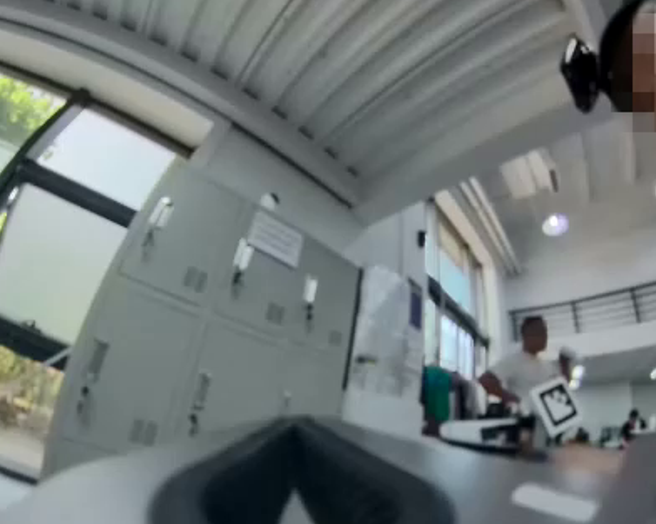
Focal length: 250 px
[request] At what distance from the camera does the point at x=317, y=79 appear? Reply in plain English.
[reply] Along the camera's viewing axis, the point at x=317, y=79 is 1.449 meters out.
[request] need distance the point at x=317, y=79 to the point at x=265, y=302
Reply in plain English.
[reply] Taking depth into account, the point at x=317, y=79 and the point at x=265, y=302 are 1.448 meters apart.
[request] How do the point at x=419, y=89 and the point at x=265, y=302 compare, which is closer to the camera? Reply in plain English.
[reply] Of the point at x=419, y=89 and the point at x=265, y=302, the shallower in depth is the point at x=265, y=302.
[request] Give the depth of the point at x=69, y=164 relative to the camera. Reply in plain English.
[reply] The distance from the camera to the point at x=69, y=164 is 1.003 meters.
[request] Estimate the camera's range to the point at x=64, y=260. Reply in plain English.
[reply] From the lens, the point at x=64, y=260 is about 0.899 meters away.
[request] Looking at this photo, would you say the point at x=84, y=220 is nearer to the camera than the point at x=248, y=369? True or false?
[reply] false
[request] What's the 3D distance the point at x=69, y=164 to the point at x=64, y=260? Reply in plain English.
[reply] The Euclidean distance from the point at x=69, y=164 to the point at x=64, y=260 measures 0.608 meters.
